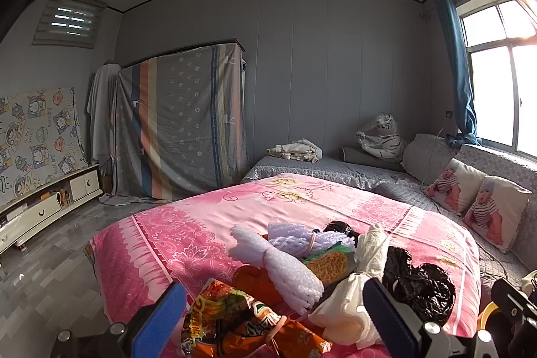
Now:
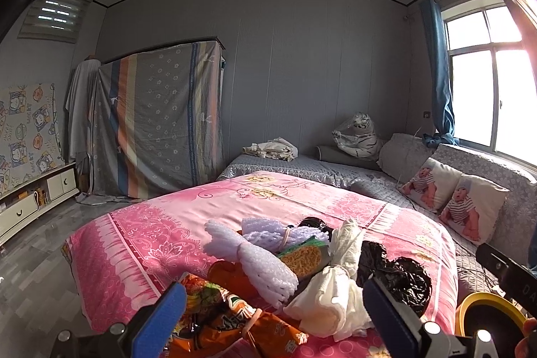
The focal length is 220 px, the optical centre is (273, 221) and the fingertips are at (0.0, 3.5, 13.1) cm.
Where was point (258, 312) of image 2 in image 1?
[282, 319]
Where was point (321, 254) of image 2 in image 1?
[347, 261]
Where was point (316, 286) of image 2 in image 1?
[341, 294]
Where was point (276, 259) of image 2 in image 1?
[302, 266]
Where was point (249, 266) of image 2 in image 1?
[275, 272]
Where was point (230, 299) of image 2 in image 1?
[255, 306]
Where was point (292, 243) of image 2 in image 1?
[318, 249]
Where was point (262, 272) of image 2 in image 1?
[288, 279]
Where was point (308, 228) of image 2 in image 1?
[334, 234]
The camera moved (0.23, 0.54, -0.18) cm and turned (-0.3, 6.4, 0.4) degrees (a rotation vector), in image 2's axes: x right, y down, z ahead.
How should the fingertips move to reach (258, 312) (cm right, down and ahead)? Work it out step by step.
Same point in image 1: (282, 319)
Lens distortion: small
Without the rotation = (282, 319) rotated by (0.3, -6.4, -0.4) degrees = (258, 318)
Shift in y = 318 − 312 = 6 px, too small to triangulate
Estimated depth ≈ 18.0 cm
Right of the camera ≈ -1.4 cm
Down from the camera ≈ 8.0 cm
From the fingertips = (right, down, depth) − fingertips = (-1.4, 8.0, 18.0) − (0.0, 3.5, 13.1) = (-1.4, 4.5, 4.9) cm
Would the fingertips close on that exact spot? no
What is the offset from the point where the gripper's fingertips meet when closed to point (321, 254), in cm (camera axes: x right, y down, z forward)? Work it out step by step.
Same point in image 1: (347, 261)
Lens distortion: small
Without the rotation = (347, 261) rotated by (0.3, -6.4, -0.4) degrees = (321, 258)
Shift in y = 258 − 254 = 4 px, too small to triangulate
Estimated depth ≈ 24.3 cm
Right of the camera ≈ 5.4 cm
Down from the camera ≈ 3.8 cm
From the fingertips = (right, down, depth) − fingertips = (5.4, 3.8, 24.3) − (0.0, 3.5, 13.1) = (5.4, 0.3, 11.2) cm
Would the fingertips close on that exact spot? no
